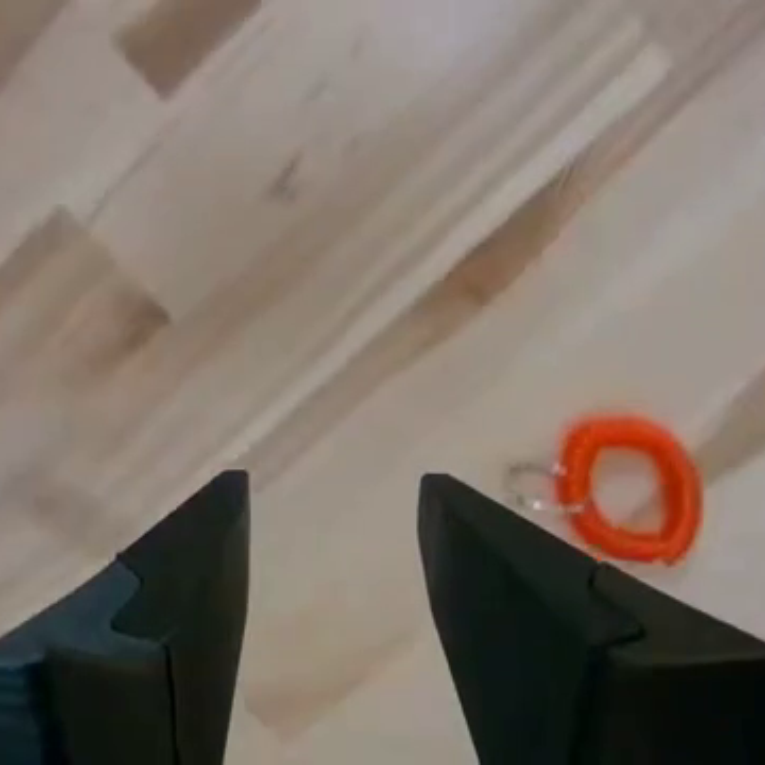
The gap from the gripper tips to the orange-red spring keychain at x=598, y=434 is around 14.9 cm.
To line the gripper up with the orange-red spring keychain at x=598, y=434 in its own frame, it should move 9.3 cm right and 3.5 cm down.
